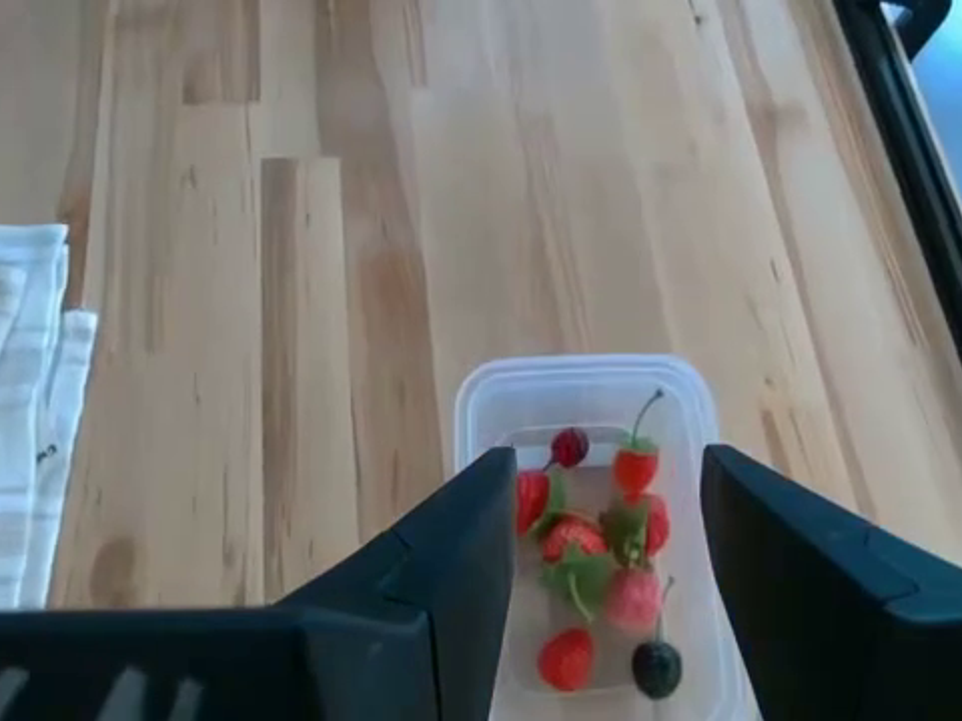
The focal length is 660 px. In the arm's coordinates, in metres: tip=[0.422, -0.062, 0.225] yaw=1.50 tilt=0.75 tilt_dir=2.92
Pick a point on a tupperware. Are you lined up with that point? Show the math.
Tupperware: pixel (482, 401)
Where the gripper would land, going straight down: (515, 571)
Gap right in the image ≈ -0.019 m
Gap up in the image ≈ 0.085 m
Image right, in the arm's axes = (cos(yaw), sin(yaw)) = (cos(1.50), sin(1.50)) = (0.071, 0.997)
Image up, in the arm's axes = (-sin(yaw), cos(yaw)) = (-0.997, 0.071)
Move = gap right × image right + gap up × image up = -0.019 × (0.071, 0.997) + 0.085 × (-0.997, 0.071) = (-0.086, -0.013) m
Goal = tip + move = (0.422, -0.062) + (-0.086, -0.013) = (0.336, -0.075) m
Distance to move = √((-0.086)² + (-0.013)²) = 0.087 m
Lined up (within 0.02 m)? 0.087 ≥ 0.02, so no
